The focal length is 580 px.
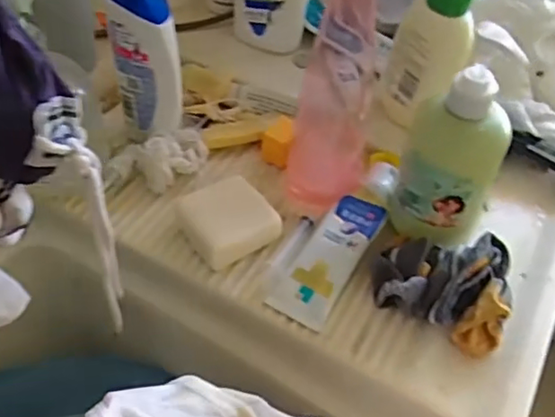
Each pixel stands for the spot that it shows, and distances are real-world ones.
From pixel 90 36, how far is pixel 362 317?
37.1cm

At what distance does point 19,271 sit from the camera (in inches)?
20.90

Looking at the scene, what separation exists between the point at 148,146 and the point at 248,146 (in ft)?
0.333

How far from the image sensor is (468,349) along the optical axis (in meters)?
0.423

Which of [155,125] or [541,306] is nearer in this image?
[541,306]

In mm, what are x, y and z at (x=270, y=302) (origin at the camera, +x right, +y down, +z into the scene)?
(-5, 71, 441)

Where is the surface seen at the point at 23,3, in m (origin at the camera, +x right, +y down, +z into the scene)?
(-0.172, -0.139, 0.396)

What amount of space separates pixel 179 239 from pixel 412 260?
186 millimetres

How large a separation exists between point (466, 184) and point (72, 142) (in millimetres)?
267

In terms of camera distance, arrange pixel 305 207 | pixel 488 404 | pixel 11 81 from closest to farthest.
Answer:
pixel 11 81
pixel 488 404
pixel 305 207

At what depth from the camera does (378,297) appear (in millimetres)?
439

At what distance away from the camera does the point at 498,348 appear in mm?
426

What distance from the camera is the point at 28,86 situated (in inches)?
10.61

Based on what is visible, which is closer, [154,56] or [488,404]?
[488,404]

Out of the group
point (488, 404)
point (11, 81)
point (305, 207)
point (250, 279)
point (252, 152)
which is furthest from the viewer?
point (252, 152)

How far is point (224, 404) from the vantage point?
366 mm

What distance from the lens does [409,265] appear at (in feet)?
1.418

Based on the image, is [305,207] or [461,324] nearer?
[461,324]

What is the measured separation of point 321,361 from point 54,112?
0.857 ft

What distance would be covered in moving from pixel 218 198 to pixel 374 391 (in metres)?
0.192

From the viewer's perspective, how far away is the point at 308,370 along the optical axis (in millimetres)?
447

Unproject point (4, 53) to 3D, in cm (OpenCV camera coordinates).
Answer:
(-12.1, -6.9, 25.9)

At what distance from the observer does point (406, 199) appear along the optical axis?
1.491 feet
